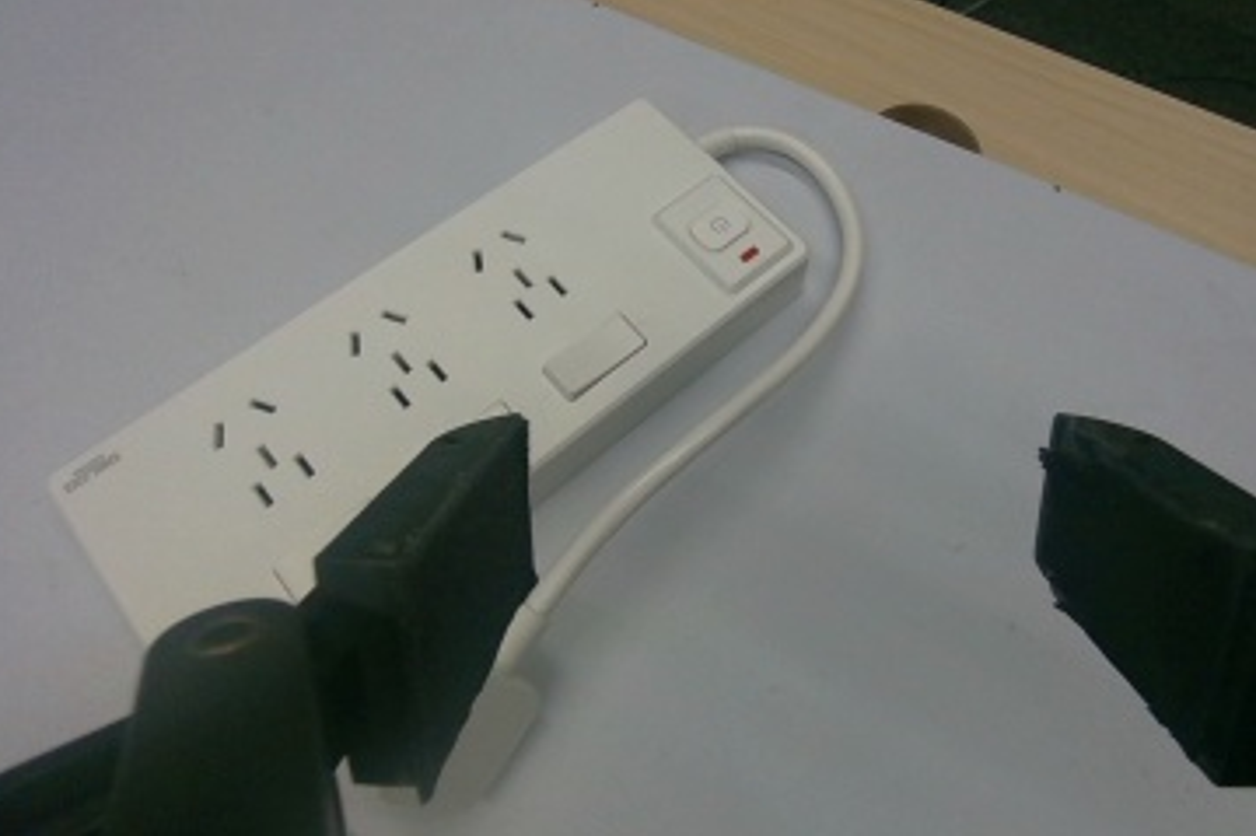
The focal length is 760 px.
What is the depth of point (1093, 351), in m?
0.26
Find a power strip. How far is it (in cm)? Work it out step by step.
Pixel: (565, 302)
Opposite edges: (121, 598), (747, 195)
Apparent size = sqrt((747 - 121)^2 + (598 - 195)^2) = 745 px
Real size: about 20.9 cm
Depth = focal length * real size / apparent size = 760 * 20.9 / 745 = 21.3 cm
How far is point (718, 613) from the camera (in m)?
0.22
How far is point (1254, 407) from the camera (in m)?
0.25
